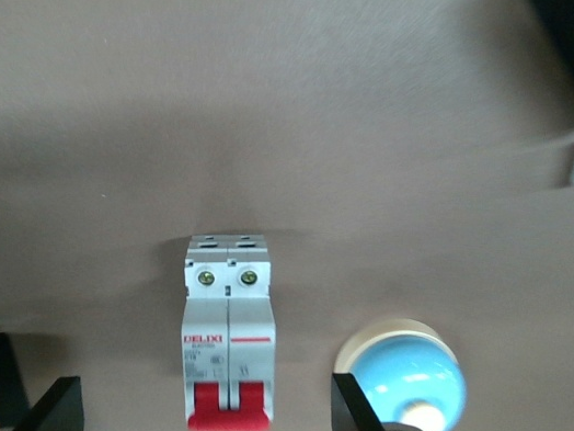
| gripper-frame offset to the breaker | 0.9 centimeters to the right, then 1.6 centimeters up, then 0.7 centimeters forward |
